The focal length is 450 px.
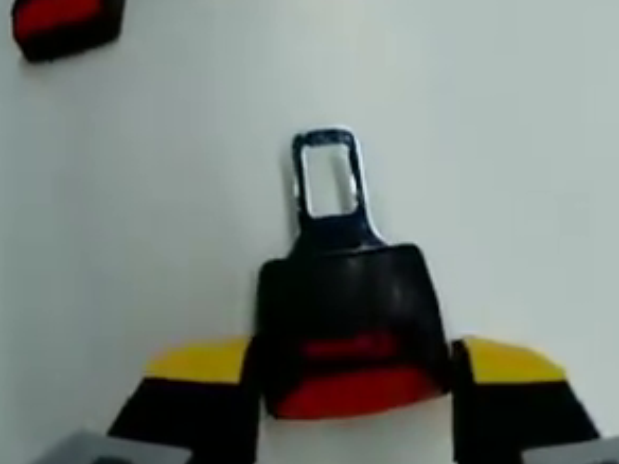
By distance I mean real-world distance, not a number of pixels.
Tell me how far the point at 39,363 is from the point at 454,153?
16.8cm

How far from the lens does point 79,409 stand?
131 millimetres

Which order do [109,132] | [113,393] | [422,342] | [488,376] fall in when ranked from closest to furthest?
[488,376]
[422,342]
[113,393]
[109,132]

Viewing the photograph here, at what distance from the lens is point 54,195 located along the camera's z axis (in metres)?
0.153

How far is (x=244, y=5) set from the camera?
0.174m

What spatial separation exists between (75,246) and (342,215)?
9.6 cm

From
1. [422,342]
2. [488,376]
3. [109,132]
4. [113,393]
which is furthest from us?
[109,132]

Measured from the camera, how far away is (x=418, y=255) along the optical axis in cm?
12.5

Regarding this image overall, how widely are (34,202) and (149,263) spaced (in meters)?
0.057

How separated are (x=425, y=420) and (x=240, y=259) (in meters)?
0.078

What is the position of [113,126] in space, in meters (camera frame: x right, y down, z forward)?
(-0.077, -0.039, 0.160)

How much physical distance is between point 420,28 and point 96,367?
0.592 feet

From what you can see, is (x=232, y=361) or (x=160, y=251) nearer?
(x=232, y=361)

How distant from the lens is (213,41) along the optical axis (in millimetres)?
169

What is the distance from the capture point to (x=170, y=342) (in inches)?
5.44

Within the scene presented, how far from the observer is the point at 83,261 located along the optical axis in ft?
0.478

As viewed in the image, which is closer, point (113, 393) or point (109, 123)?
point (113, 393)

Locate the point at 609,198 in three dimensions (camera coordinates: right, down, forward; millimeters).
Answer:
(115, -8, 145)

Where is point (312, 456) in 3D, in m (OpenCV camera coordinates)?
(0.000, 0.070, 0.127)

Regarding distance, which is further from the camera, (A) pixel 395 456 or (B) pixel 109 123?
(B) pixel 109 123

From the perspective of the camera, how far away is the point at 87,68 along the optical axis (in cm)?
16.9

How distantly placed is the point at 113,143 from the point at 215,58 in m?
0.053

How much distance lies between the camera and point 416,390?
109mm
